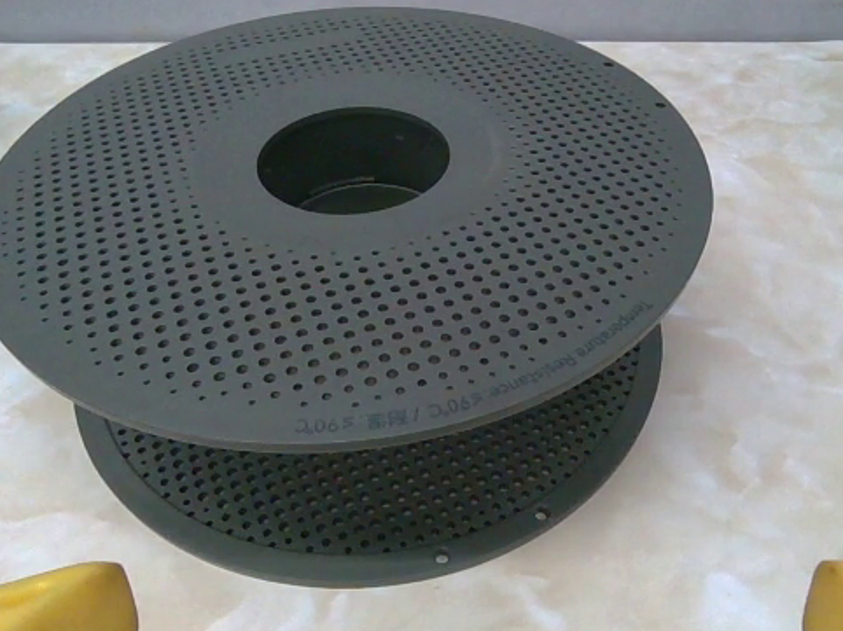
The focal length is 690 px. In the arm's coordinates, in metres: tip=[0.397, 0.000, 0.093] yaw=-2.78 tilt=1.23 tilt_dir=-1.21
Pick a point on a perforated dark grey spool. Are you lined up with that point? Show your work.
Perforated dark grey spool: pixel (338, 226)
Spot straight below the gripper: below the picture
Gap right in the picture ≈ -0.033 m
Gap up in the picture ≈ 0.101 m
Picture right, in the arm's axes = (cos(yaw), sin(yaw)) = (cos(-2.78), sin(-2.78)) = (-0.935, -0.354)
Picture up, in the arm's axes = (-sin(yaw), cos(yaw)) = (0.354, -0.935)
Move = gap right × picture right + gap up × picture up = -0.033 × (-0.935, -0.354) + 0.101 × (0.354, -0.935) = (0.067, -0.083) m
New position = tip + move = (0.397, 0.000) + (0.067, -0.083) = (0.464, -0.083) m
Distance to move = √(0.067² + (-0.083)²) = 0.107 m
Lined up (within 0.02 m)? 0.107 ≥ 0.02, so no
